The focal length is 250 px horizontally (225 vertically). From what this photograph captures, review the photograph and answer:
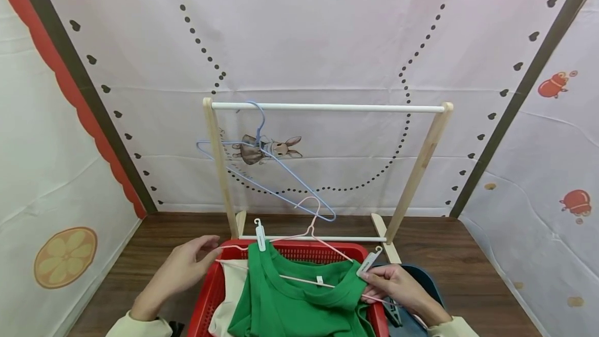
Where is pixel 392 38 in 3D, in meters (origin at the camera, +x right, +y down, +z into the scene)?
(0.187, -0.289, 0.493)

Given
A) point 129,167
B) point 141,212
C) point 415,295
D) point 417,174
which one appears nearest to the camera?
point 415,295

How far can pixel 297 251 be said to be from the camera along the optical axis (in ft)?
1.93

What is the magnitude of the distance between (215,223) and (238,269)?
1.005 ft

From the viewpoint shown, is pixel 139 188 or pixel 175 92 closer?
pixel 175 92

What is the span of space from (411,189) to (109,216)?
73.3 centimetres

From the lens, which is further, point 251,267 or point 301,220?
point 301,220

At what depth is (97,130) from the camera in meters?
0.58

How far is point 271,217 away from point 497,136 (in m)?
0.66

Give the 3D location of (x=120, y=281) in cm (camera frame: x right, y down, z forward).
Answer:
(-42.5, 29.8, 60.0)

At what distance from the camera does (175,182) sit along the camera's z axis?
27.87 inches

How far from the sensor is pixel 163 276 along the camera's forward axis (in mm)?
396

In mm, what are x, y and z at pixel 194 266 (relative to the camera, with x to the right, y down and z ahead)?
(-173, 179, 416)

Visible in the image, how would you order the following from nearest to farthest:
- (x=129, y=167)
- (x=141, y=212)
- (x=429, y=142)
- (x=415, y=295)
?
1. (x=415, y=295)
2. (x=429, y=142)
3. (x=129, y=167)
4. (x=141, y=212)

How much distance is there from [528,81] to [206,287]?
2.719 feet

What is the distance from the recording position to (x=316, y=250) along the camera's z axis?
58.8 centimetres

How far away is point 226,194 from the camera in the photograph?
557 millimetres

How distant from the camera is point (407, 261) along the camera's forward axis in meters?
0.66

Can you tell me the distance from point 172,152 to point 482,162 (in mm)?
807

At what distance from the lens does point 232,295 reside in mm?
507

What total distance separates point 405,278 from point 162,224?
0.69 m

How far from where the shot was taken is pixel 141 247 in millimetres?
681
